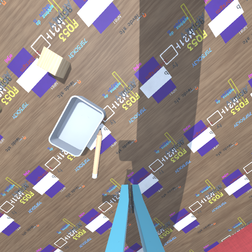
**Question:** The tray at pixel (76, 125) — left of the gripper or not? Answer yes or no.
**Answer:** yes

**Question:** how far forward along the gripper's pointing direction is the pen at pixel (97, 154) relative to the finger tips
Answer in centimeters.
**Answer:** roughly 10.4 centimeters

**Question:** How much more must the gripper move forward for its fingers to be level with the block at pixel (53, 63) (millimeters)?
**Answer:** roughly 83 millimeters

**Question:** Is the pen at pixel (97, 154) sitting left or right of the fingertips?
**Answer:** left

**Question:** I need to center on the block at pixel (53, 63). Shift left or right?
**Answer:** left

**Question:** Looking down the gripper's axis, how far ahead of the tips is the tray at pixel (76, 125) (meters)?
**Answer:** roughly 0.110 meters

